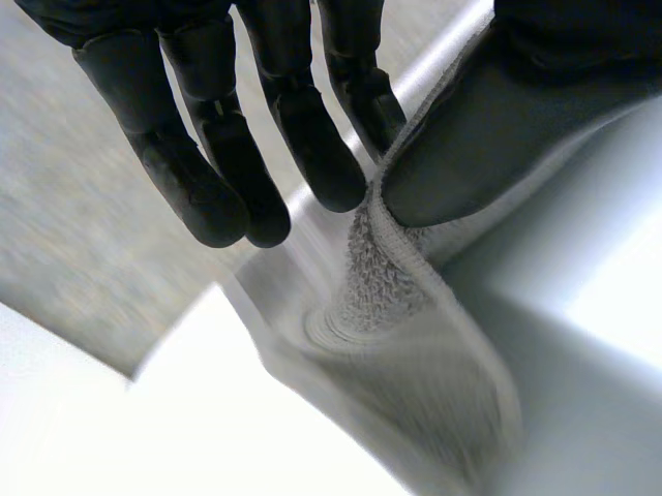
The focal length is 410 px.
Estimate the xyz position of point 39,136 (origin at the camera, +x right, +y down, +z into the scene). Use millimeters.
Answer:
(-380, -149, 523)

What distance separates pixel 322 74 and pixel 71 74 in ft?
1.104

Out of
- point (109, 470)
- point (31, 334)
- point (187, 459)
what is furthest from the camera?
point (31, 334)

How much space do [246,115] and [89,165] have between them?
0.226m

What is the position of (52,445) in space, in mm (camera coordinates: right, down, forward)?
(-287, 200, 413)

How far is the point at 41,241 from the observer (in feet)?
1.810

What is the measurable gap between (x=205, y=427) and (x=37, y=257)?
0.400 metres

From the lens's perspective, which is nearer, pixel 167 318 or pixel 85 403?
pixel 85 403

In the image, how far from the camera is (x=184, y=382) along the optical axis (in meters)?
0.433

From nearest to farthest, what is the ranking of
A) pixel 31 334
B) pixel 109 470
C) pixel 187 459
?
pixel 187 459
pixel 109 470
pixel 31 334

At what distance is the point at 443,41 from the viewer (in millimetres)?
641

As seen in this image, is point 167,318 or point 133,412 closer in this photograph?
point 133,412

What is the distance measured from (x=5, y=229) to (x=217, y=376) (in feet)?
1.288

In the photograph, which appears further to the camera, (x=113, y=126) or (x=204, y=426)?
(x=113, y=126)

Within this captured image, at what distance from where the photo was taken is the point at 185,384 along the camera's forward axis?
0.425m

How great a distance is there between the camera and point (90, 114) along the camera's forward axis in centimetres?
53.4

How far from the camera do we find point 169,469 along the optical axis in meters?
0.330

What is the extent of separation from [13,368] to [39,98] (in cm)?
33.4

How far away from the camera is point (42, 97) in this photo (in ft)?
1.684

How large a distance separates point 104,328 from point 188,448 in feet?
1.177

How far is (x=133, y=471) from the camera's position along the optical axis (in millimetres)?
380

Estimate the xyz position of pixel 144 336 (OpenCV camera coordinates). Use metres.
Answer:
(-0.290, 0.132, 0.625)

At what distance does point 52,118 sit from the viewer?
522 millimetres
